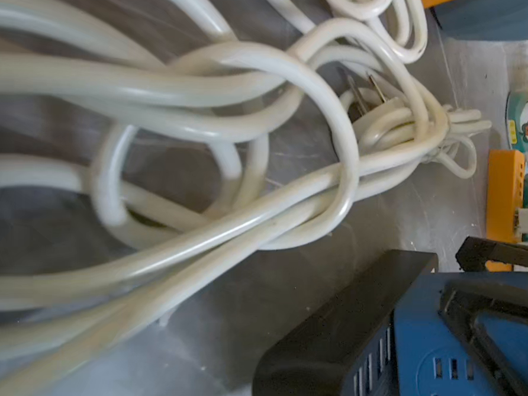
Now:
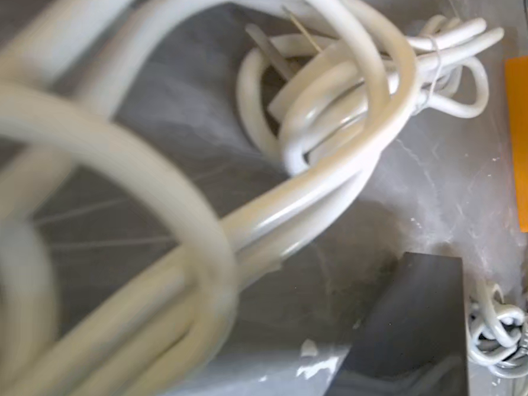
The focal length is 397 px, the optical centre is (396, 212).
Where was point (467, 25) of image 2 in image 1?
[469, 111]
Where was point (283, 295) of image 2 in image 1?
[330, 254]
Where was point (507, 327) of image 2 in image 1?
hidden
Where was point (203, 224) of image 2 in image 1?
[354, 150]
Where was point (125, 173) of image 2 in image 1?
[333, 114]
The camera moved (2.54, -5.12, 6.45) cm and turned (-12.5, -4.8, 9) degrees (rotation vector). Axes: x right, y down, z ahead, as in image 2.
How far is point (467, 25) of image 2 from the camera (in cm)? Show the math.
Match in image 1: (469, 111)
Lens distortion: small, but non-square pixels can throw off triangulation
Depth by eye ≈ 20.2 cm
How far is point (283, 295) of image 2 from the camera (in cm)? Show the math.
Match in image 1: (330, 254)
Lens distortion: small
Without the rotation = (330, 254) rotated by (12.5, 4.8, -9) degrees = (364, 174)
Shift in y = 174 − 295 = -121 px
Pixels from centre = 174 − 212 = -38 px
Depth = (focal length × move down − pixels from centre × move ahead) ÷ shift = (397 × (-5.12) − (-38) × 6.45) ÷ (-121) = (-2032.64 − (-245.1)) ÷ (-121) = -1787.54 ÷ (-121) = 14.8 cm
